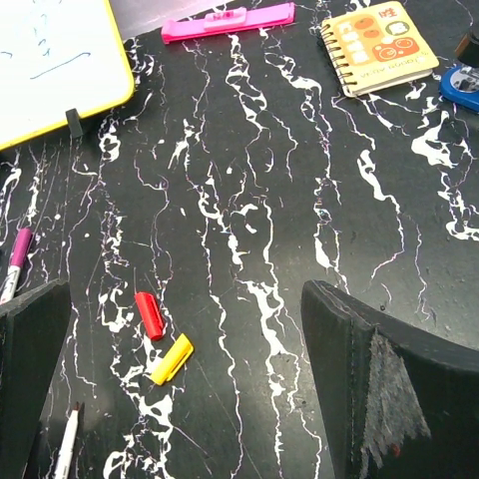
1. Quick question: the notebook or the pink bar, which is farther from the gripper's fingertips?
the pink bar
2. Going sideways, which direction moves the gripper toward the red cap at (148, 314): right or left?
left
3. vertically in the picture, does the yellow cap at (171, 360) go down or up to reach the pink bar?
up
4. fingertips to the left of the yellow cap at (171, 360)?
no
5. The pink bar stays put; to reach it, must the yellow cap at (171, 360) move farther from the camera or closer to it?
farther
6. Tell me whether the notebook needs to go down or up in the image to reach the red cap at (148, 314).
down
